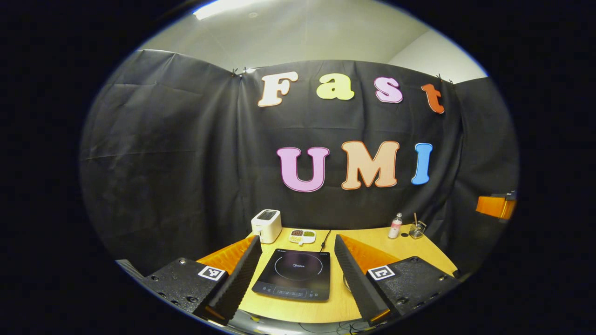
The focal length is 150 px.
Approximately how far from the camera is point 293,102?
0.827m

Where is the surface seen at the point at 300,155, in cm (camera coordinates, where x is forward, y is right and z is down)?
(86.7, 1.5, -10.6)

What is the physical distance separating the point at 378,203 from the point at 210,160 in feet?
3.404

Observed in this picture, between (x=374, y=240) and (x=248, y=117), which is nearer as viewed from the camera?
(x=374, y=240)

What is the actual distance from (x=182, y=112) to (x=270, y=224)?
82.9 cm

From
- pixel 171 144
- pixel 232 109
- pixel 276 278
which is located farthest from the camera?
pixel 232 109

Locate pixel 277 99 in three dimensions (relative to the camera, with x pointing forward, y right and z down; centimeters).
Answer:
(85.2, -12.7, -52.0)

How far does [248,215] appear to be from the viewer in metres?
0.945

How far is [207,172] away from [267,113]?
556 mm

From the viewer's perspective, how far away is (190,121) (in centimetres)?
60.7

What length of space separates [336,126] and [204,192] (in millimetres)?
864

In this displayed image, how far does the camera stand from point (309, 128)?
82.8cm

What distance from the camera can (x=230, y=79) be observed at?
81.6 cm

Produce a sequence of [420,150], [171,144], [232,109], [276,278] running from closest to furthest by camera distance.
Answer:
[276,278] → [171,144] → [420,150] → [232,109]

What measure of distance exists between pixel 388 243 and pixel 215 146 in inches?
46.99

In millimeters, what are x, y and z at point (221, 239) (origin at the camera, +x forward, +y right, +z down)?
(789, -500, 514)

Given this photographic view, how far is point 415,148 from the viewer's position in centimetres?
67.3

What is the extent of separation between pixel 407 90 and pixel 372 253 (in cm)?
106.8

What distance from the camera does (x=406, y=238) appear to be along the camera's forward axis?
2.045 feet

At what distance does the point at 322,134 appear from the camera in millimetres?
814

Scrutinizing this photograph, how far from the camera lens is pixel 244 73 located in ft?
2.876

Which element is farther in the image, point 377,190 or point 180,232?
point 377,190
